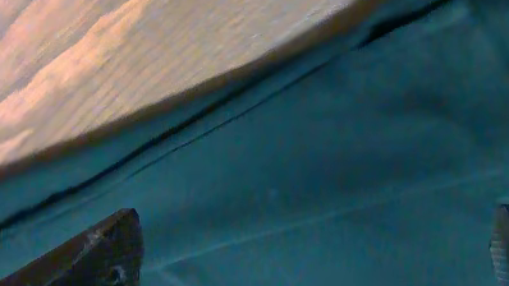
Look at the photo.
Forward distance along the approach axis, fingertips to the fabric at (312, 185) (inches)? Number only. 3.7
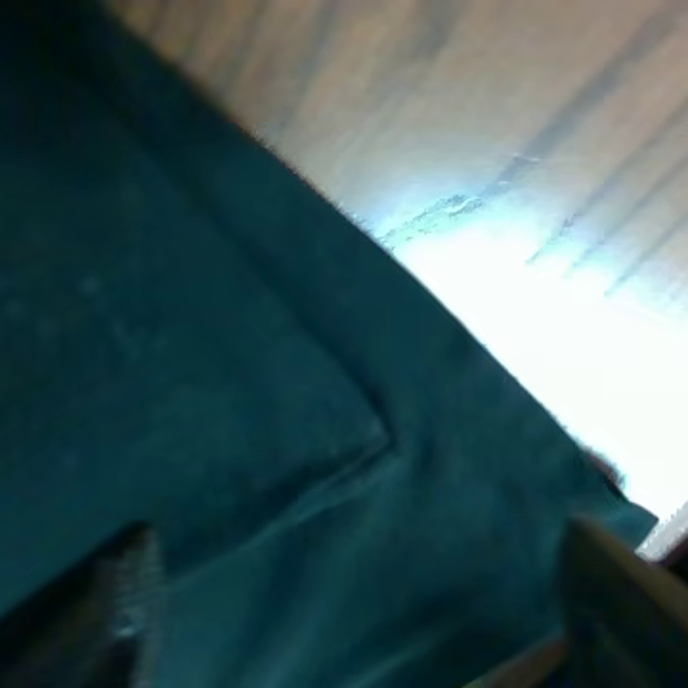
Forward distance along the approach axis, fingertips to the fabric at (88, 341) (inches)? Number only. 2.8
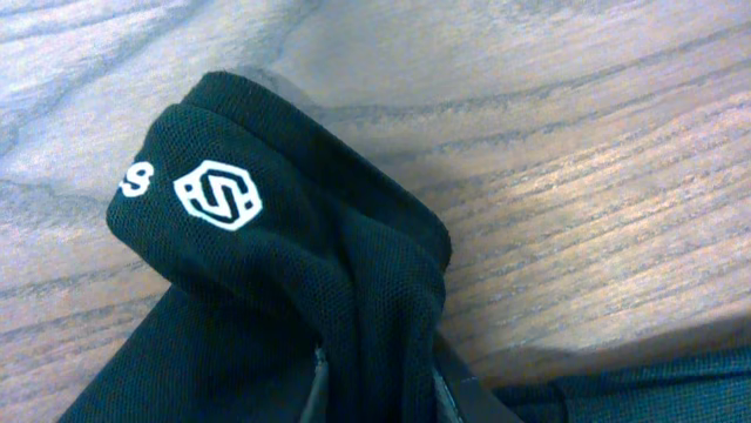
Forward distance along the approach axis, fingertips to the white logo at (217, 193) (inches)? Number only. 0.9
